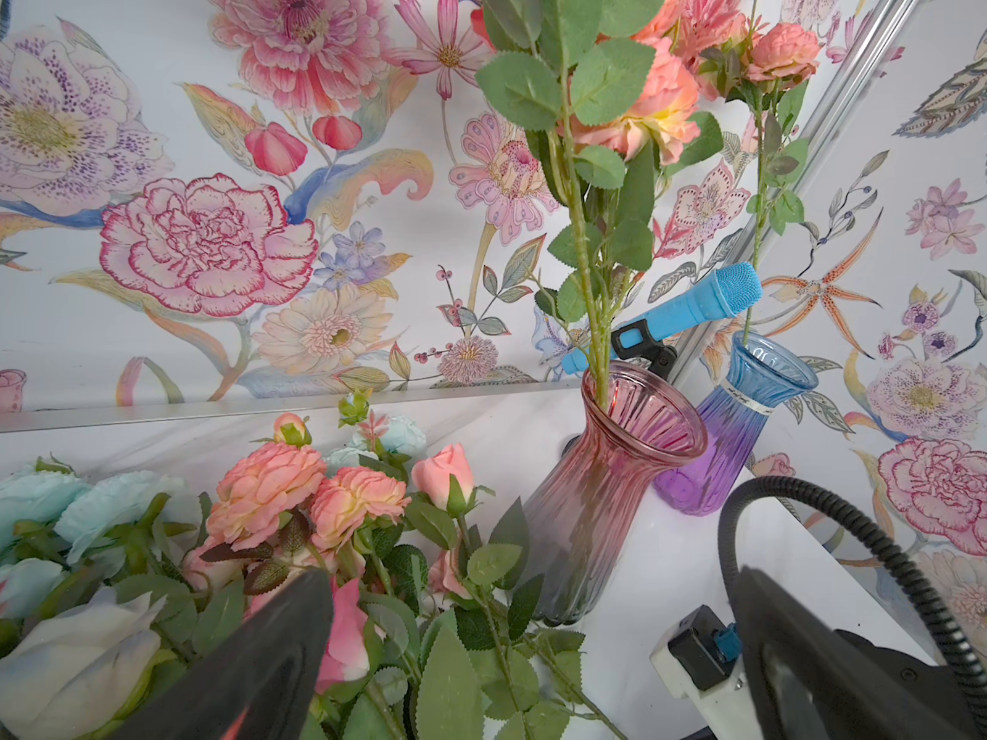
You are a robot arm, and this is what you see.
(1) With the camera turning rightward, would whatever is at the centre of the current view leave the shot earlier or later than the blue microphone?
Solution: earlier
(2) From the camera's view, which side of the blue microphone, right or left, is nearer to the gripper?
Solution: left
